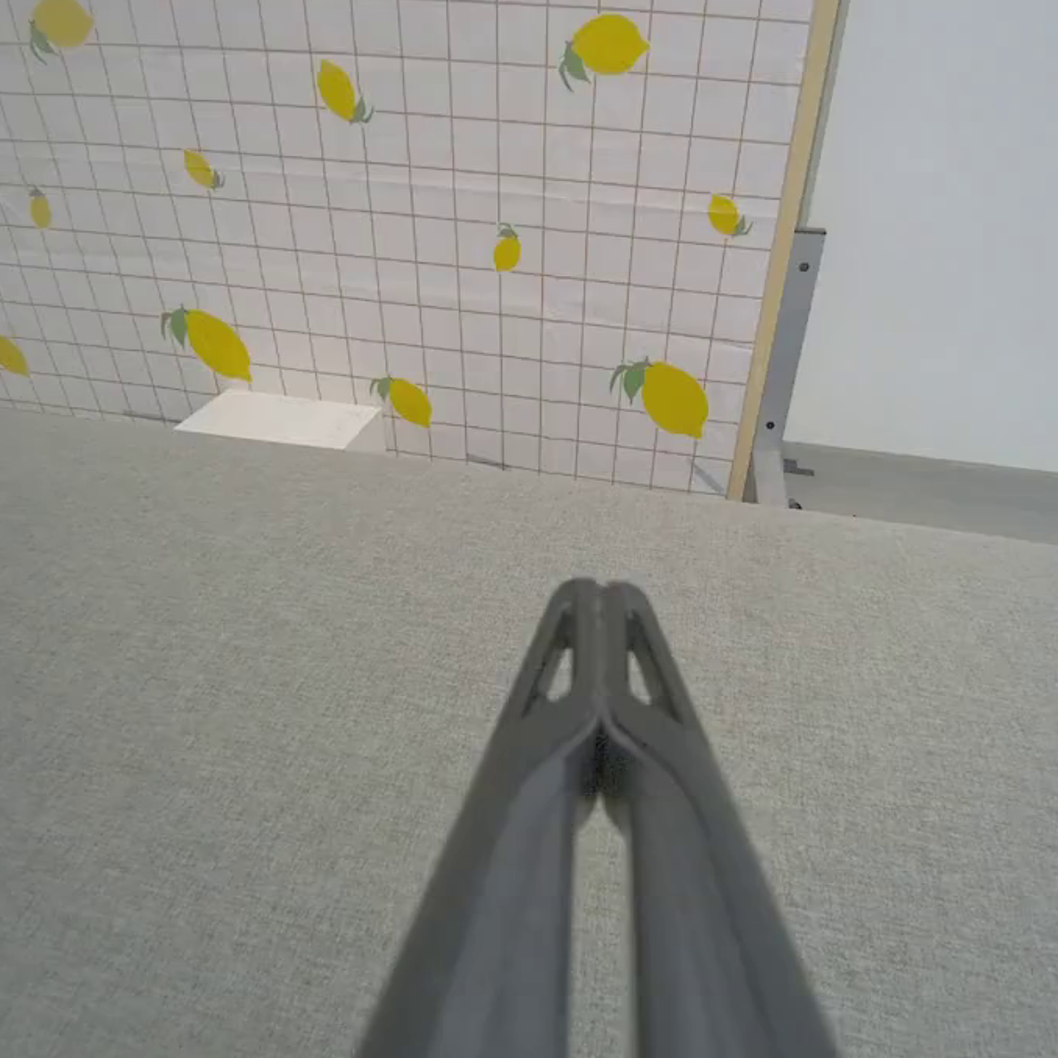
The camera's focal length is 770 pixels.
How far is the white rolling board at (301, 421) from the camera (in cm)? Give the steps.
Real span ≈ 23.9 cm
Opposite edges: (199, 409), (382, 431)
Apparent span = √((382 - 199)² + (431 - 409)²) = 184 px
Distance from the camera = focal length × real span / apparent span = 770 × 23.9 / 184 = 100.0 cm
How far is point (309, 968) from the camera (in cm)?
20.9
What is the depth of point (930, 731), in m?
0.289
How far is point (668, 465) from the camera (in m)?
0.964
